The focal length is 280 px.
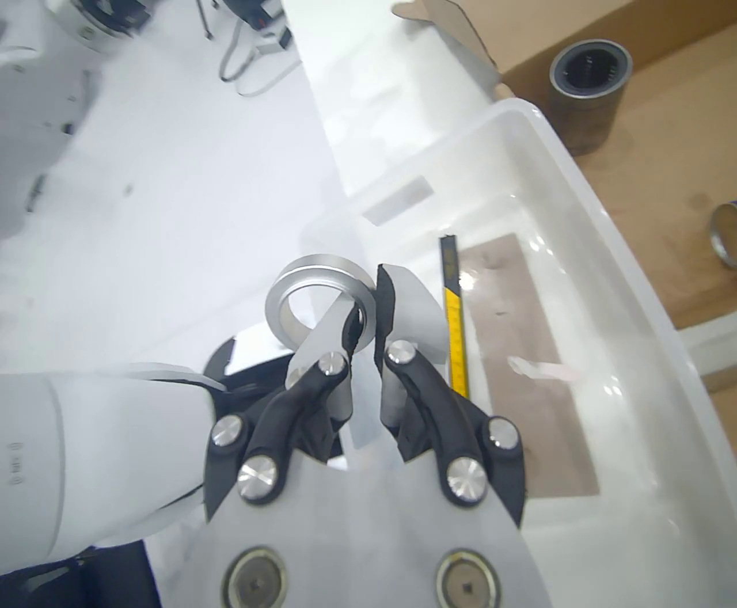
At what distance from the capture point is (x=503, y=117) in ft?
0.578

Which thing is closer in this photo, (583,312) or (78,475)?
(583,312)

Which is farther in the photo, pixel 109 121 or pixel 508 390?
pixel 109 121

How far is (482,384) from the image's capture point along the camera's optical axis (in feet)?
0.783

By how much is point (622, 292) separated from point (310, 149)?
5.247 ft

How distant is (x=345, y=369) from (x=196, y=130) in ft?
8.873

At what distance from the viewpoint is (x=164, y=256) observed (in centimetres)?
190.5

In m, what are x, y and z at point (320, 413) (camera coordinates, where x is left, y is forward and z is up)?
(0.014, 0.084, -0.037)

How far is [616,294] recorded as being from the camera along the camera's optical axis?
0.505 ft

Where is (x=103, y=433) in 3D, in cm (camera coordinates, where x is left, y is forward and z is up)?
(30.6, 29.6, -16.3)

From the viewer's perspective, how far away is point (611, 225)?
13.7 cm

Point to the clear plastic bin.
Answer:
(572,171)

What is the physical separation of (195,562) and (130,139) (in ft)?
12.509

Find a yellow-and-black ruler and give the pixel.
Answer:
[455, 323]

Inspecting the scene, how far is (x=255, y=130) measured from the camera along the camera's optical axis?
172.9 centimetres

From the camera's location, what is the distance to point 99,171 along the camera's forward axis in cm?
275.6

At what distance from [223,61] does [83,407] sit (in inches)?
110.74

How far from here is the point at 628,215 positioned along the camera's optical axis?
20.6 centimetres

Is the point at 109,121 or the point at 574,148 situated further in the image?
the point at 109,121

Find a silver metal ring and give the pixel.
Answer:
(321,269)
